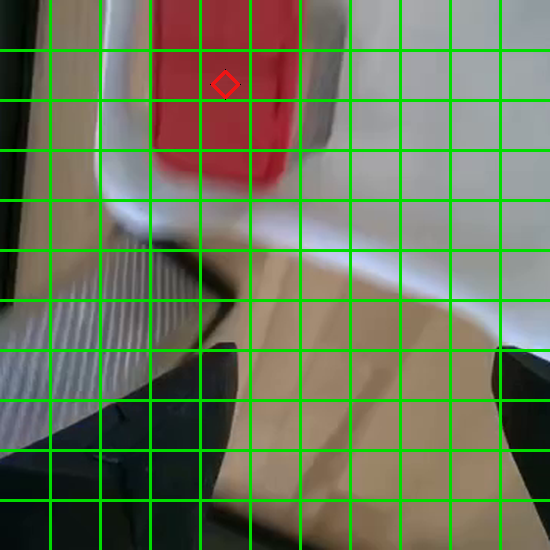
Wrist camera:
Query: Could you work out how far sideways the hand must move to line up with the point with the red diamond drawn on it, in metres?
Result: 0.039m to the left, more or less.
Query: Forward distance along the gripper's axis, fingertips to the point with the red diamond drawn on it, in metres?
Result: 0.068m forward.
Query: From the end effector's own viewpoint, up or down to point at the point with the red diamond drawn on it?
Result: Looks like up.
